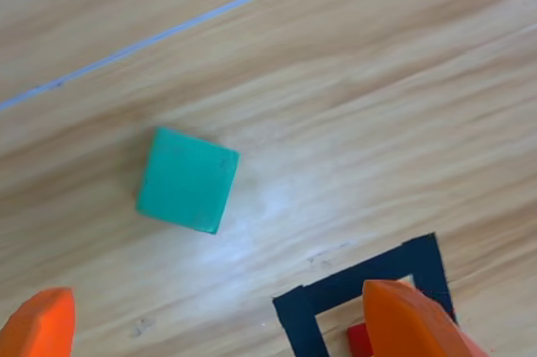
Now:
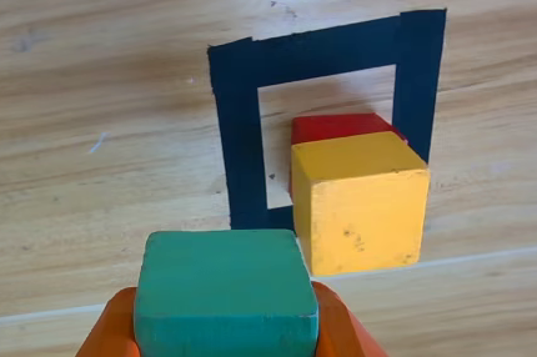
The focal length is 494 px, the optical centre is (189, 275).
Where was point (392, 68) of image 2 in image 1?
[409, 277]
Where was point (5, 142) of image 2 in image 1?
out of view
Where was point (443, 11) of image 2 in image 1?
[433, 234]
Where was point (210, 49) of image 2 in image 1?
[274, 300]
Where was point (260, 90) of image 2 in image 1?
[317, 316]
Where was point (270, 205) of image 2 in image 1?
out of view
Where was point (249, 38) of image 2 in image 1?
[300, 285]
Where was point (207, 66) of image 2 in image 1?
[275, 311]
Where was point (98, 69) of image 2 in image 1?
[194, 333]
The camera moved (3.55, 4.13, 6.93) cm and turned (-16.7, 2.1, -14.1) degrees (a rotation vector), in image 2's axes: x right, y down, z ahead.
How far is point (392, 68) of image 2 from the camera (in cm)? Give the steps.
Same point in image 1: (409, 277)
Lens distortion: small
With the camera's turn undone = (409, 277) rotated by (16.7, -2.1, 14.1) degrees = (404, 185)
Disparity in y = 185 - 68 = 117 px
Pixels from centre = 185 - 275 = -90 px
Depth = (focal length * move down - pixels from centre * move ahead) / disparity = (494 * 4.13 - (-90) * 6.93) / 117 = (2040.22 - (-623.7)) / 117 = 2663.92 / 117 = 22.8 cm
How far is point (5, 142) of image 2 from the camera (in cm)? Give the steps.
Same point in image 1: out of view, so can't triangulate
Depth: about 23.8 cm
